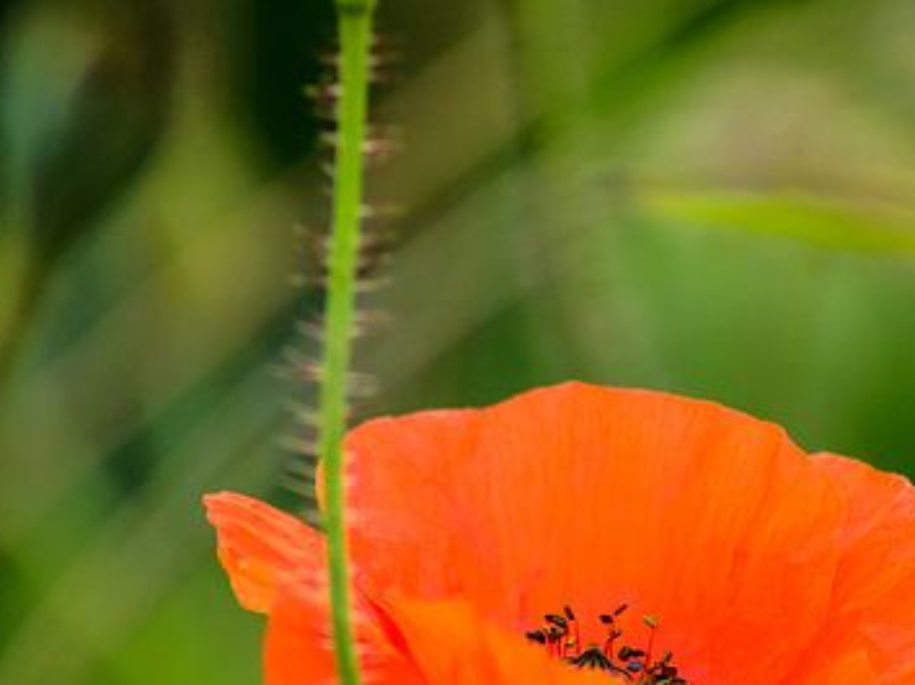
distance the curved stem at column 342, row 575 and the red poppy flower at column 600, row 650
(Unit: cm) About 6.4 cm apart.
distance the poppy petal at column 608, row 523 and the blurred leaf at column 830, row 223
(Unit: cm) About 6.5 cm apart.
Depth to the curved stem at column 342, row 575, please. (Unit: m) Somewhere near 0.364 m.
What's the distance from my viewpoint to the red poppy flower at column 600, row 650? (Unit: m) Roughly 0.424 m.
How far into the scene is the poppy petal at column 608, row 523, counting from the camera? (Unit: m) The depth is 0.424 m.
